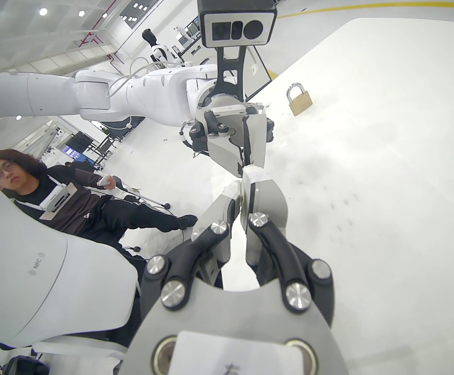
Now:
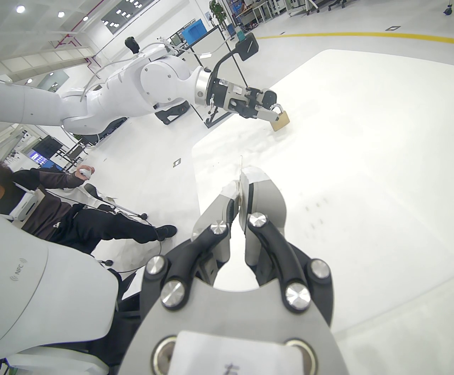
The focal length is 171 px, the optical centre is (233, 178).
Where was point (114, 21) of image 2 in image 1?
[132, 15]
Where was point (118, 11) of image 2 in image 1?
[135, 5]
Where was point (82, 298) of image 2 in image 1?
[101, 288]
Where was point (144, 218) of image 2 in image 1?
[167, 207]
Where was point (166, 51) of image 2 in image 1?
moved
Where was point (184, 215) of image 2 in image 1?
[204, 204]
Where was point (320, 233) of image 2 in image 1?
[348, 237]
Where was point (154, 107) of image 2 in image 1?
moved
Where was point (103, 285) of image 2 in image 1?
[122, 276]
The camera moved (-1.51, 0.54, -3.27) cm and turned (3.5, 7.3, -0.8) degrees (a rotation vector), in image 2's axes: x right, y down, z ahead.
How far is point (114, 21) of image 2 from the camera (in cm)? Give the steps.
Match in image 1: (132, 15)
Lens distortion: too large to triangulate
Estimated depth ≈ 416.5 cm
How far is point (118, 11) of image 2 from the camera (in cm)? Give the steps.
Match in image 1: (135, 5)
Lens distortion: too large to triangulate
Estimated depth ≈ 407.3 cm
